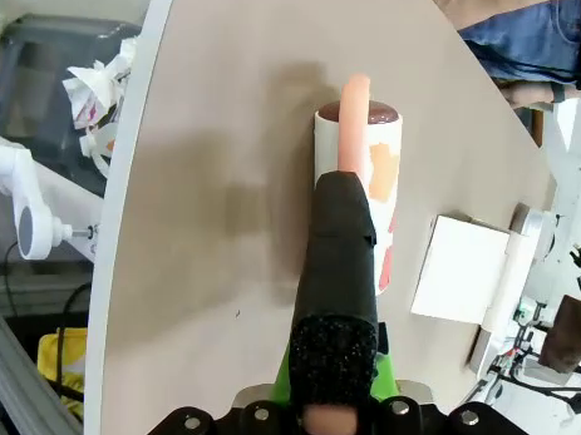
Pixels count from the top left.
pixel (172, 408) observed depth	21.2cm
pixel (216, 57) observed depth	17.6cm
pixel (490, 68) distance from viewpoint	74.6cm
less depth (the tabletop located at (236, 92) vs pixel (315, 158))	the tabletop located at (236, 92)
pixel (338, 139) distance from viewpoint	20.1cm
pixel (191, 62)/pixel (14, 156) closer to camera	pixel (191, 62)
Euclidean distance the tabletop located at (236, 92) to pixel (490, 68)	71.1cm
